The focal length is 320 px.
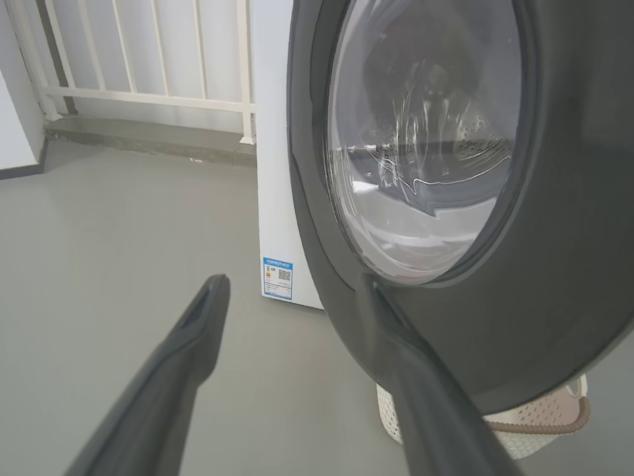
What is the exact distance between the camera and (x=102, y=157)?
162.5cm

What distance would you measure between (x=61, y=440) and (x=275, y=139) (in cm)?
64.5

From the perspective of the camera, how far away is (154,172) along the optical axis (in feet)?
4.82

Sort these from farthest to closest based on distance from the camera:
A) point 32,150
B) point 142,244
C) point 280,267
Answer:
1. point 32,150
2. point 142,244
3. point 280,267

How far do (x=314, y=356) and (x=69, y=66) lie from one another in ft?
6.52

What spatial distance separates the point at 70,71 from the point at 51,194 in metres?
0.84

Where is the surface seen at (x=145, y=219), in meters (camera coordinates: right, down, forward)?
(-0.616, -0.067, 1.119)

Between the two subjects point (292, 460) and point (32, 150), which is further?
point (32, 150)

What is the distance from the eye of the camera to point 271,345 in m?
0.70

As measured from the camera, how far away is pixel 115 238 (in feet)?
3.30

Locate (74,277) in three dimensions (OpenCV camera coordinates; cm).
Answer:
(-67.6, 11.0, 83.7)

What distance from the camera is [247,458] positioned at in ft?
1.65

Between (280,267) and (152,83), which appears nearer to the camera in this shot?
(280,267)

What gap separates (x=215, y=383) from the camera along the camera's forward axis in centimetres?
61.2

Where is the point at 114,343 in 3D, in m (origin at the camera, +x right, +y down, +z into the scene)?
(-0.450, 0.236, 0.668)

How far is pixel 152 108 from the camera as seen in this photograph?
1.71 m

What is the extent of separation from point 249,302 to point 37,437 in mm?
484

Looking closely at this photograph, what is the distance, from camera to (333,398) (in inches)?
23.91

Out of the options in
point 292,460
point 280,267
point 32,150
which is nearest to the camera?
point 292,460

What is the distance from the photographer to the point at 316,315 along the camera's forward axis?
79.0 cm

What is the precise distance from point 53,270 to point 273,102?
0.82 m

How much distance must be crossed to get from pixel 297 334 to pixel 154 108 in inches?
62.25

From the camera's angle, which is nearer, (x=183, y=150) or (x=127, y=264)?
(x=127, y=264)
